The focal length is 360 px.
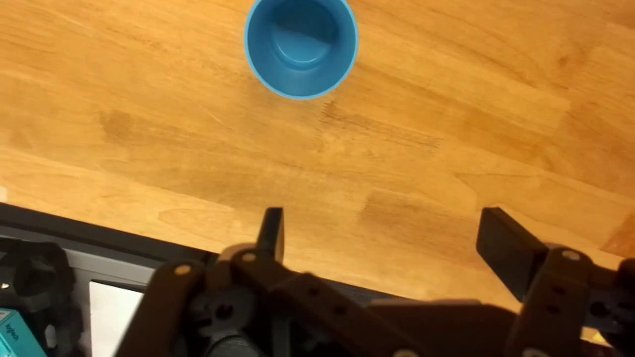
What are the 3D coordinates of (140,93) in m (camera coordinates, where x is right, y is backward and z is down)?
(-0.178, -0.366, -0.087)

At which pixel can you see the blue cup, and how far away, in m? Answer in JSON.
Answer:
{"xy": [301, 54], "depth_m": 0.353}

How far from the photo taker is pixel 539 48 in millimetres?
354

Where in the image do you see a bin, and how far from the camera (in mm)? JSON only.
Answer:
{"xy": [111, 267], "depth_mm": 830}

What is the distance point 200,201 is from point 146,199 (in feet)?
0.20

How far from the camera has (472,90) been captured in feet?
1.22

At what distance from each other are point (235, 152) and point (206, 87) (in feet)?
0.24

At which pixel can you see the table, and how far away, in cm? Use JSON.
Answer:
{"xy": [447, 109], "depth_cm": 37.9}

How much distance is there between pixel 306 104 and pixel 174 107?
13.5 centimetres

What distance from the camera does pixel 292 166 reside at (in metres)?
0.40

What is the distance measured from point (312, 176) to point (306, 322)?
0.33 m

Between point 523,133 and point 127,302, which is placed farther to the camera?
point 127,302

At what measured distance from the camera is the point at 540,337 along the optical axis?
7.3 centimetres

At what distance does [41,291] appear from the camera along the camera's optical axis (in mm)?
749

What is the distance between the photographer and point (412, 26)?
0.34 meters

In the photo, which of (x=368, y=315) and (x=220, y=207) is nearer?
(x=368, y=315)

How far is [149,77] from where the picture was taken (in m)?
0.36

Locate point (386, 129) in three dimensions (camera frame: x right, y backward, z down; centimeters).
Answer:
(7.3, -38.8, -5.4)

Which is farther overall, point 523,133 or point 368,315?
point 523,133

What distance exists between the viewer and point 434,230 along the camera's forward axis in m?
0.45

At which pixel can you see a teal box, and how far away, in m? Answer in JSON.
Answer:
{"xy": [18, 334], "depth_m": 0.716}
